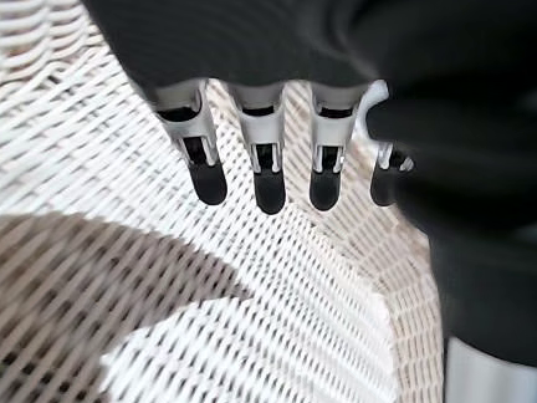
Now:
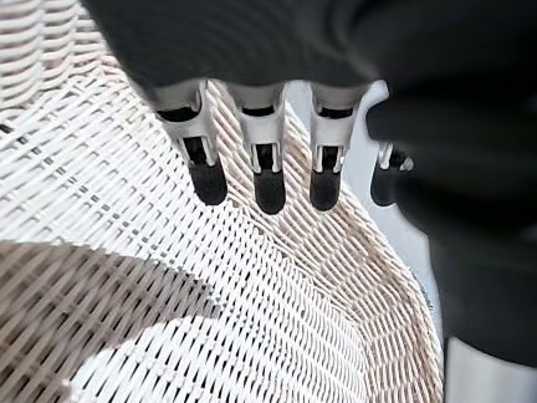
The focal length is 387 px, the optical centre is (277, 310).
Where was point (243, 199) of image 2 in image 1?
hidden
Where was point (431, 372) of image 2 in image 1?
hidden
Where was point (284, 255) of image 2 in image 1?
[313, 223]
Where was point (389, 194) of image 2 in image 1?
on the gripper
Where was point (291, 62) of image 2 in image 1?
on the gripper
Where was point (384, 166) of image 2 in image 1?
on the gripper
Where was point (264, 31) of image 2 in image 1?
on the gripper
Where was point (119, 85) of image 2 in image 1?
hidden
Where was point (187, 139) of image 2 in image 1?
on the gripper
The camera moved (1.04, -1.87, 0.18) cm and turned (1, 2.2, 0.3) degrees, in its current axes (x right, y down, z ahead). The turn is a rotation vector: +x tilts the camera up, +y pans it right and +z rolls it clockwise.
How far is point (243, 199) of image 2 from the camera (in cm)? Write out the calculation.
Same point in image 1: hidden, so can't triangulate
Depth by eye ≈ 26.4 cm
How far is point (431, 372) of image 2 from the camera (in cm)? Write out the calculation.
Same point in image 1: hidden, so can't triangulate
Depth by eye ≈ 29.2 cm
